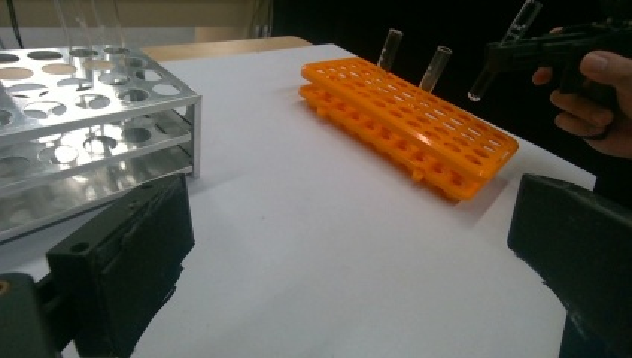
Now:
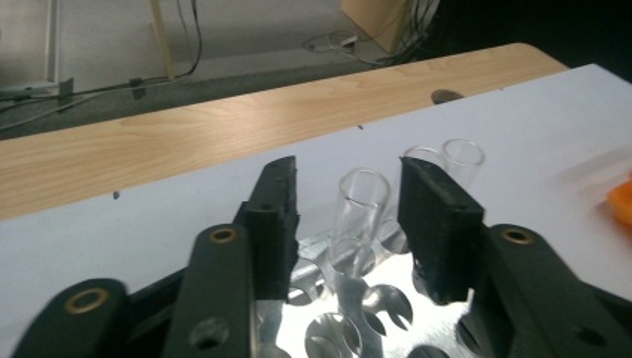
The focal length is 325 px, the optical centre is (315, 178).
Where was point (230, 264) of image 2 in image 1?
on the gripper
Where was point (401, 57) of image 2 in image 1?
hidden
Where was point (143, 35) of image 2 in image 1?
out of view
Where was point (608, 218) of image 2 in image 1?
[304, 106]
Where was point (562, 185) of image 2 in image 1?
[280, 93]
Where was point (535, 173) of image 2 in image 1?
[263, 88]
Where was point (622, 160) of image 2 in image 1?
hidden
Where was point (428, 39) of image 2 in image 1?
hidden
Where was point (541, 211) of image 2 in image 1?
[259, 103]
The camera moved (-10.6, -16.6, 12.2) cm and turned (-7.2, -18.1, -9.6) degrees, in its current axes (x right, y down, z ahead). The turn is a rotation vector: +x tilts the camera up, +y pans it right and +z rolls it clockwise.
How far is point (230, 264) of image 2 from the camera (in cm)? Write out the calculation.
Match in image 1: it moves with the camera, so can't triangulate
Depth ≈ 6.4 cm
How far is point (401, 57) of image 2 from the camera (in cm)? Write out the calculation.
Match in image 1: hidden, so can't triangulate
Depth ≈ 146.6 cm
